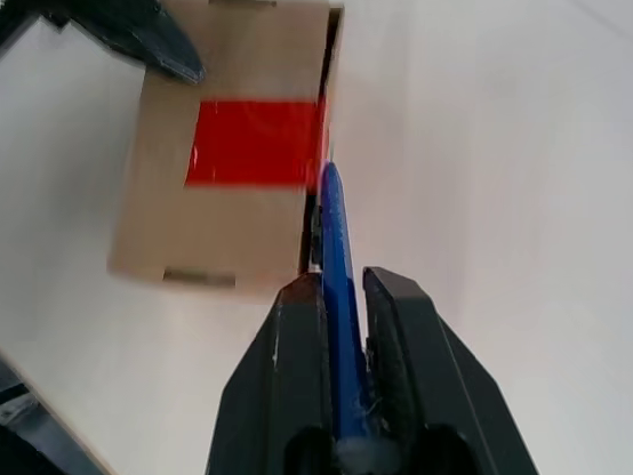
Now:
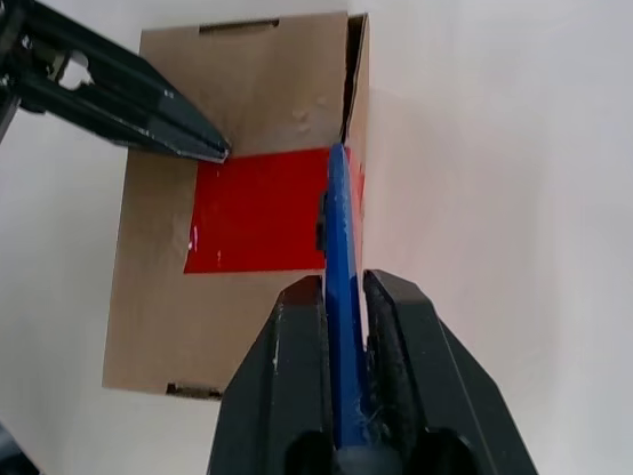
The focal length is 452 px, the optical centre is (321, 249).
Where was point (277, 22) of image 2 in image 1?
[274, 3]
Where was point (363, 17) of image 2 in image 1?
[341, 9]
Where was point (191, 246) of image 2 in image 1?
[192, 163]
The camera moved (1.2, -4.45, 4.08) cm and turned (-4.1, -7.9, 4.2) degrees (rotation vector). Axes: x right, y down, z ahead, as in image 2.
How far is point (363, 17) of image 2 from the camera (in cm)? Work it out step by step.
Match in image 1: (341, 9)
Lens distortion: small
Without the rotation = (341, 9) rotated by (4.1, 7.9, -4.2) degrees = (386, -41)
Disparity in y = -41 - 17 = -58 px
Pixels from centre = -41 - 249 = -290 px
Depth = (focal length * move down - pixels from centre * move ahead) / disparity = (452 * (-4.45) - (-290) * 4.08) / (-58) = (-2011.4 - (-1183.2)) / (-58) = -828.2 / (-58) = 14.3 cm
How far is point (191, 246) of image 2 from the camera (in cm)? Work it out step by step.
Match in image 1: (192, 163)
Lens distortion: small
Without the rotation = (192, 163) rotated by (4.1, 7.9, -4.2) degrees = (249, 139)
Disparity in y = 139 - 246 = -107 px
Pixels from centre = 139 - 249 = -110 px
Depth = (focal length * move down - pixels from centre * move ahead) / disparity = (452 * (-4.45) - (-110) * 4.08) / (-107) = (-2011.4 - (-448.8)) / (-107) = -1562.6 / (-107) = 14.6 cm
